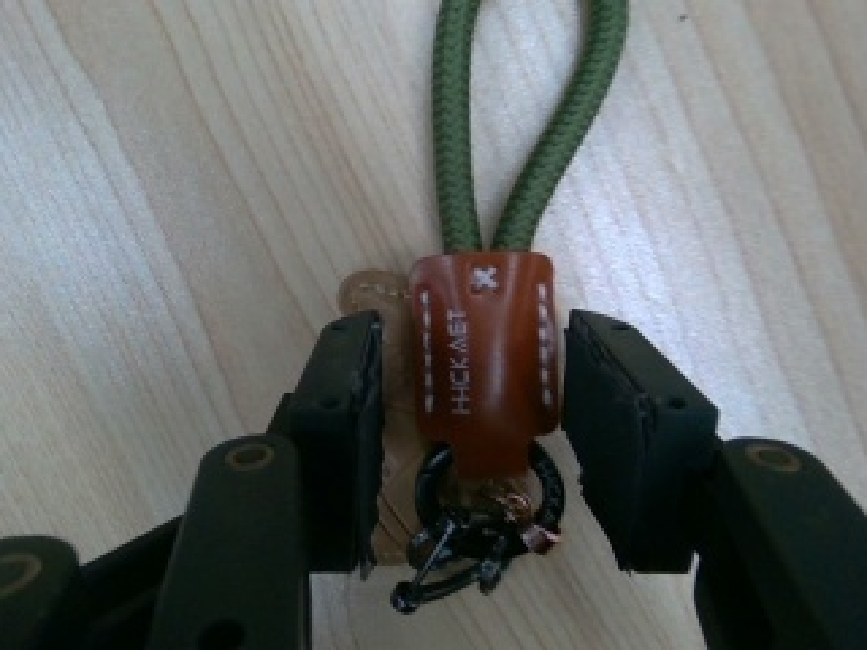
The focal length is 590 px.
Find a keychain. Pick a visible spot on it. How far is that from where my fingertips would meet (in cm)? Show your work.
Where the fingertips would meet: at (471, 358), depth ≈ 11.2 cm
Keychain: at (483, 312), depth ≈ 8.4 cm
Forward = object depth − fingertip depth = 8.4 − 11.2 = -2.8 cm
Right of the fingertips ≈ 0.0 cm
Down from the fingertips ≈ -0.8 cm
Distance = √(forward² + right² + down²) = √((-2.8)² + 0.0² + (-0.8)²) = 2.9 cm
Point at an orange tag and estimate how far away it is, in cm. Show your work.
Location: (486, 377)
Edge pixels: (480, 252), (491, 476)
Size in the image = √((491 − 480)² + (476 − 252)²) = 224 px
Actual size ≈ 3.3 cm
Distance from the camera = focal length × actual size / size in the image = 590 × 3.3 / 224 = 8.7 cm
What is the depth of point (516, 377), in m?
0.085
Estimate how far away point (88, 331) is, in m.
0.121
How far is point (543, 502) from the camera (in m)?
0.090
